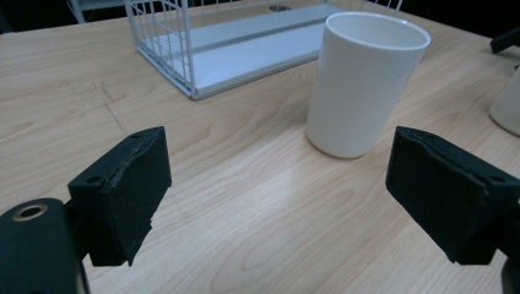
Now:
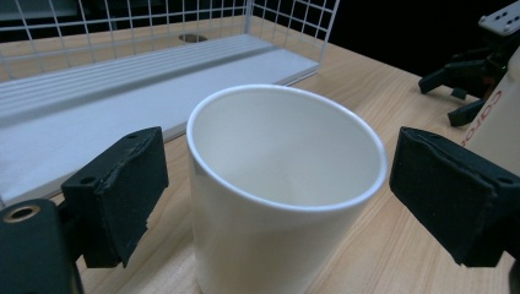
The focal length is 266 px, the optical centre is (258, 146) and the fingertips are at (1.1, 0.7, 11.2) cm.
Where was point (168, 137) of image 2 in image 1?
[278, 69]
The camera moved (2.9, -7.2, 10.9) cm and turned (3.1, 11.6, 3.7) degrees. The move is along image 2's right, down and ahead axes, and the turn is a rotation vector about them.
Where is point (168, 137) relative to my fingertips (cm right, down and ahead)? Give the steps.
Match in image 1: (278, 69)
Lens distortion: small
Without the rotation = (278, 69) rotated by (-3.1, -11.6, -3.7) degrees = (220, 85)
Shift in x = 220 − 168 = 52 px
Pixels from centre = 220 − 258 = -38 px
Depth = (focal length × move right − pixels from centre × move ahead) / shift = (266 × 2.9 − (-38) × 10.9) / 52 = (771.4 − (-414.2)) / 52 = 1185.6 / 52 = 22.8 cm
Right of the camera = (x − centre x) × depth / focal length = (168 − 258) × 22.8 / 266 = -7.7 cm
Down from the camera = (y − centre y) × depth / focal length = (137 − 146) × 22.8 / 266 = -0.8 cm
From the fingertips = (right, down, depth) − fingertips = (-7.7, -0.8, 22.8) − (1.1, 0.7, 11.2) = (-8.8, -1.5, 11.6) cm
Would the fingertips close on that exact spot? no
